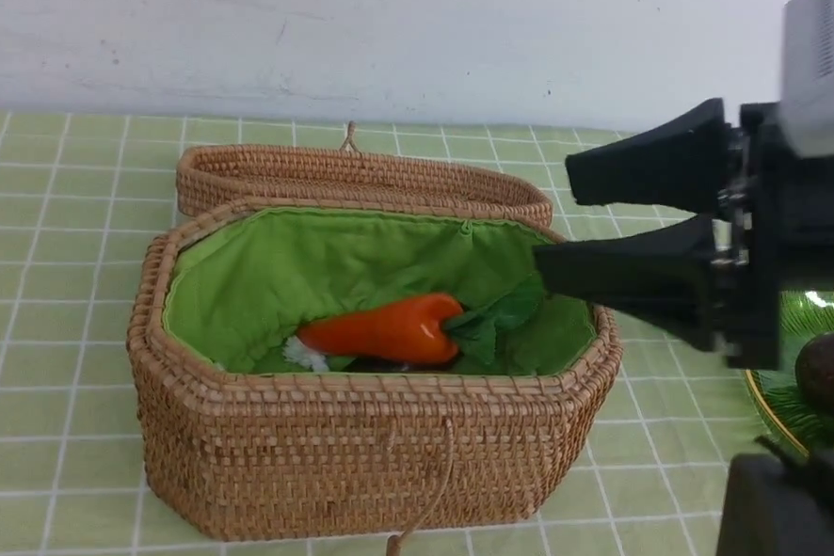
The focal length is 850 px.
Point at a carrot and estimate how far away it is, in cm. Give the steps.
Pixel: (385, 328)
Endpoints: (298, 329), (443, 329)
Apparent size = 443 - 298 = 145 px
Physical size ≈ 9.5 cm
Distance = focal length · physical size / apparent size = 850 · 9.5 / 145 = 55.7 cm
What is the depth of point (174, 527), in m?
0.483
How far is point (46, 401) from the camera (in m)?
0.525
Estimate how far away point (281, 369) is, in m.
0.526
